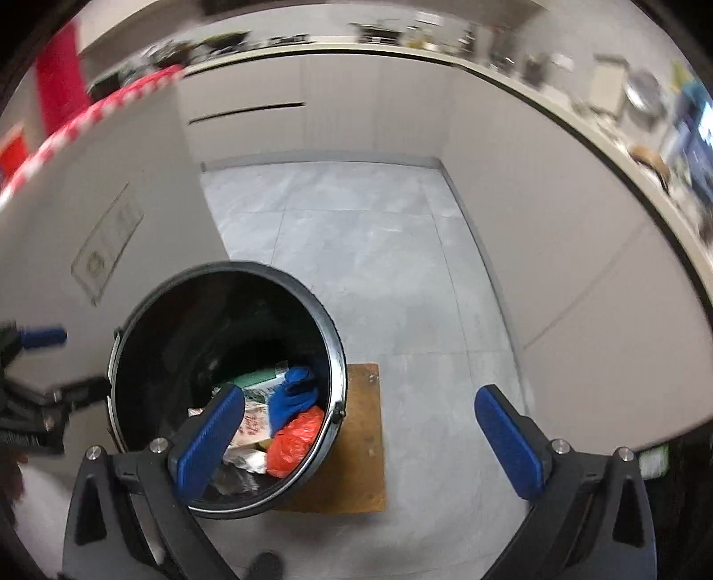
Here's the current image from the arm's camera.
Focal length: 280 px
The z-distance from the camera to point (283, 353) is 0.386 m.
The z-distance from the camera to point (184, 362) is 0.304 m.
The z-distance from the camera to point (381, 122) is 1.358 m.
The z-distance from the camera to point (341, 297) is 1.051 m.
